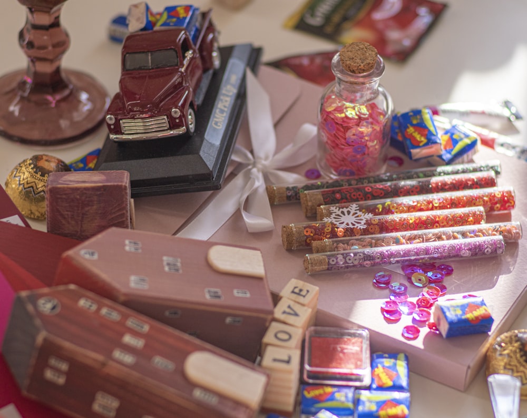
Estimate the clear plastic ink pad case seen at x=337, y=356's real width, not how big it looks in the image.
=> 3.4 cm
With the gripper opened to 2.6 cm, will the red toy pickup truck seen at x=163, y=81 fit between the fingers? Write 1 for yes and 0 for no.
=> 0
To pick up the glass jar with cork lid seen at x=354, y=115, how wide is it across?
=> 4.2 cm
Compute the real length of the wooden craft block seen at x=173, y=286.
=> 9.9 cm
